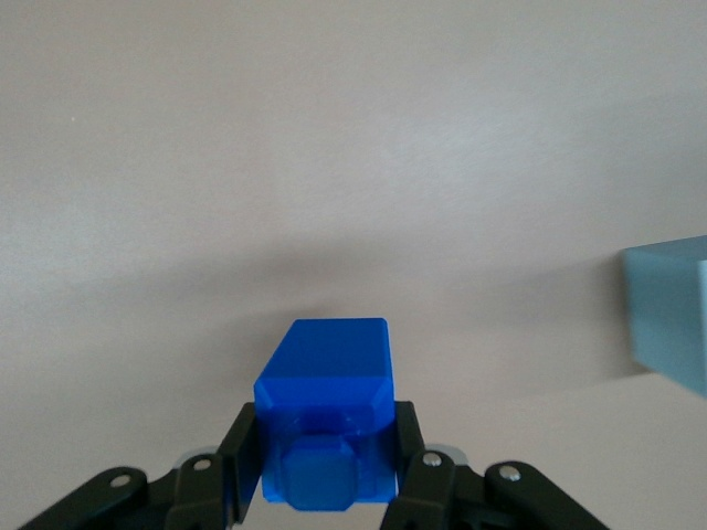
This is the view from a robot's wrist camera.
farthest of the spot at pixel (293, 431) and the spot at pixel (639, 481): the spot at pixel (639, 481)
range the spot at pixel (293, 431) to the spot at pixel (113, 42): 326 mm
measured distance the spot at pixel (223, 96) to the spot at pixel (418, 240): 183 mm
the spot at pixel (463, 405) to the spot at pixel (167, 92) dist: 339 mm
